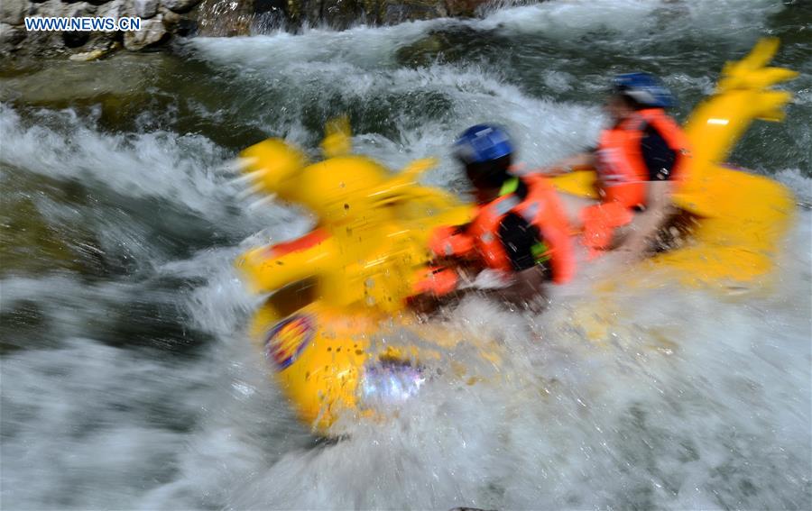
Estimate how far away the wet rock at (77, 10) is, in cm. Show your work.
Edges: (66, 9), (96, 9)
Physical size ~ 33.3 cm
Size in the image = 96 - 66 = 30 px
Focal length ~ 630 px
Depth = focal length * physical size / size in the image = 630 * 33.3 / 30 = 699.3 cm
